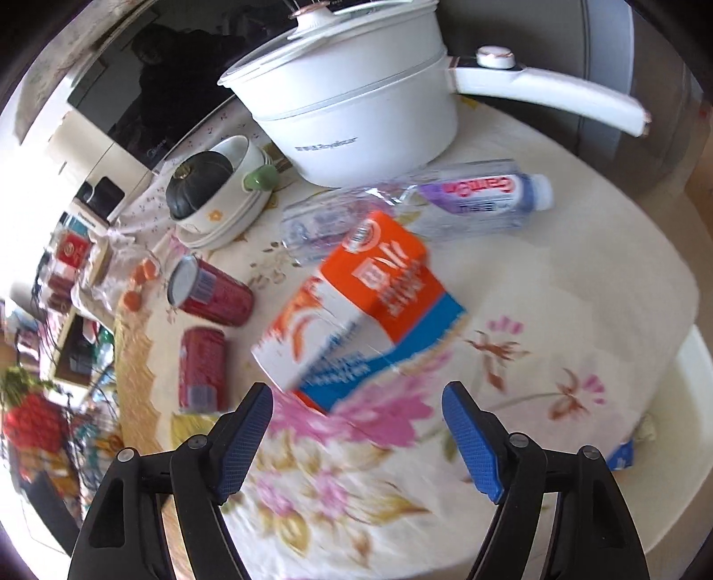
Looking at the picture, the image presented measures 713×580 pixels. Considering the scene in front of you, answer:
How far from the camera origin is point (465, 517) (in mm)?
144

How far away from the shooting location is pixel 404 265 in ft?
0.52

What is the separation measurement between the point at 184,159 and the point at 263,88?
0.32m

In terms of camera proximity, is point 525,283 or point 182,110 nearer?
point 525,283

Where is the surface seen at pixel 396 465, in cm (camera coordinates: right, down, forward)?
(2.8, 11.0, 17.8)

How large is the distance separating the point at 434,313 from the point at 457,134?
0.23m

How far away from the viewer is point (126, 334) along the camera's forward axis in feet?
1.28

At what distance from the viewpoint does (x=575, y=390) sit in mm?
146

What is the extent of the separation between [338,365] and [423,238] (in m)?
0.13

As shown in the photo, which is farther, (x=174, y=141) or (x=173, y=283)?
(x=174, y=141)

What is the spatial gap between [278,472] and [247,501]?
56mm

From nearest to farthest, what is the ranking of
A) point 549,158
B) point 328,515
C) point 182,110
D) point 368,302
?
point 368,302, point 328,515, point 549,158, point 182,110

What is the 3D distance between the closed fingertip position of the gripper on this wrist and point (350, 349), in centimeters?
6.2

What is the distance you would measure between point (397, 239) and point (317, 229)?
80mm

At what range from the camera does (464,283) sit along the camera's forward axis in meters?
0.21

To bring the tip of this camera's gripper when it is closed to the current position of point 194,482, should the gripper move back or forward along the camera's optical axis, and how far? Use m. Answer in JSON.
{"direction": "back", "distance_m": 0.076}

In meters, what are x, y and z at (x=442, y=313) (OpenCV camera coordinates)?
(0.060, 0.000, 0.192)

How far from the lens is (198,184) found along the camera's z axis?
0.26 m

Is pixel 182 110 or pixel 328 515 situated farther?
pixel 182 110

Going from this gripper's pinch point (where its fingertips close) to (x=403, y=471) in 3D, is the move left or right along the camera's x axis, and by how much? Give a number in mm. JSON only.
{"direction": "right", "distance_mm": 31}

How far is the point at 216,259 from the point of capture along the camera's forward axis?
0.34 meters

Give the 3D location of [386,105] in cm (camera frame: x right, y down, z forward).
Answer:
(2.3, -17.0, 17.6)

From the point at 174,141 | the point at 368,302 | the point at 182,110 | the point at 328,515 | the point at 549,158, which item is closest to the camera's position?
the point at 368,302

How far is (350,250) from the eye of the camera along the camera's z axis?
0.541 ft

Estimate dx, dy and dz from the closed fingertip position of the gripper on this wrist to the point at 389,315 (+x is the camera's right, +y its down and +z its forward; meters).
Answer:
(0.020, -0.036, 0.060)

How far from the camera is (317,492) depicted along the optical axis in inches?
7.53

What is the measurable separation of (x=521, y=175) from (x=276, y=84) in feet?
0.66
